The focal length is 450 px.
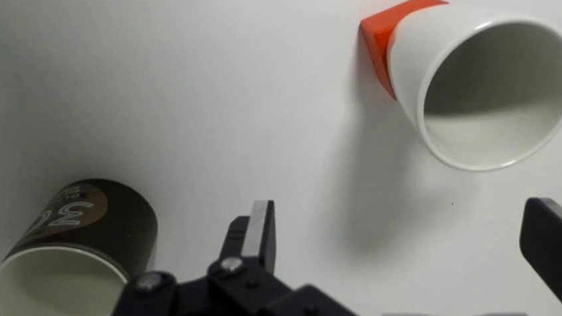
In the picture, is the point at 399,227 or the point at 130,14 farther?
the point at 399,227

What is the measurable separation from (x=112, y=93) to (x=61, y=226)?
100 mm

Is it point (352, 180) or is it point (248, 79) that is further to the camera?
point (352, 180)

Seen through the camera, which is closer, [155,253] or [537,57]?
[537,57]

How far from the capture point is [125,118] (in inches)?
13.77

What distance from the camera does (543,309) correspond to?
1.522 feet

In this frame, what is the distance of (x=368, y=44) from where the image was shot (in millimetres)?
316

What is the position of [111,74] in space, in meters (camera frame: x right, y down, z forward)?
(-0.122, -0.060, 0.334)

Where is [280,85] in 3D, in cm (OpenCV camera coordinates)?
(0.0, -5.4, 34.2)

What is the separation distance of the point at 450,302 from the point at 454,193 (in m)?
0.132

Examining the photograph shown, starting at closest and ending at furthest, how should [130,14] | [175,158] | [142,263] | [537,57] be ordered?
1. [537,57]
2. [130,14]
3. [142,263]
4. [175,158]

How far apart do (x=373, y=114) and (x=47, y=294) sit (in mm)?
283

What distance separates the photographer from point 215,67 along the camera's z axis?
33.5 centimetres

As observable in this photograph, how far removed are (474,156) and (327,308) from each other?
0.487ft

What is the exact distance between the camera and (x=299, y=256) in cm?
41.5

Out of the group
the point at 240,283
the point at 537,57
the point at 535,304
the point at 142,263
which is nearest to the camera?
the point at 240,283

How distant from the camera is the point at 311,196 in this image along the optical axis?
1.270 ft

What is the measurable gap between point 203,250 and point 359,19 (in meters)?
0.236

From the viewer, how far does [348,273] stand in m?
0.428

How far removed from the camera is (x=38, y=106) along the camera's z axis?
34.3 centimetres

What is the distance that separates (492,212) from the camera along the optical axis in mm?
404

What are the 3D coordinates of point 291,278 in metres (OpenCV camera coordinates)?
(0.011, 0.114, 0.427)

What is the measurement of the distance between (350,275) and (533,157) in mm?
195
